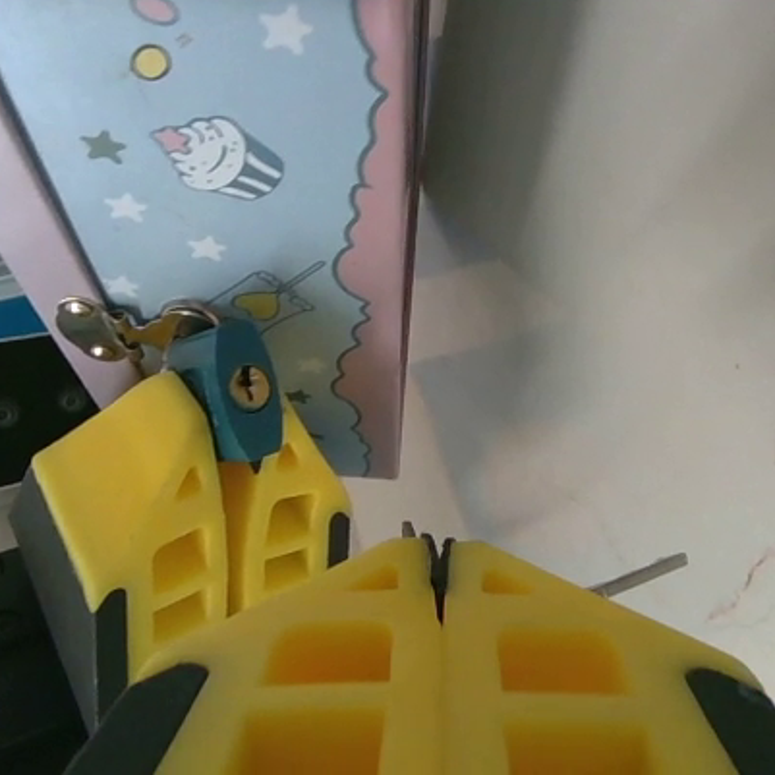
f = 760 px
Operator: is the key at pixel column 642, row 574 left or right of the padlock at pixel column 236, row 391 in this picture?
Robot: Right
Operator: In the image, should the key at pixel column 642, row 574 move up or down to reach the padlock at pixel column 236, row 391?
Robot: Up
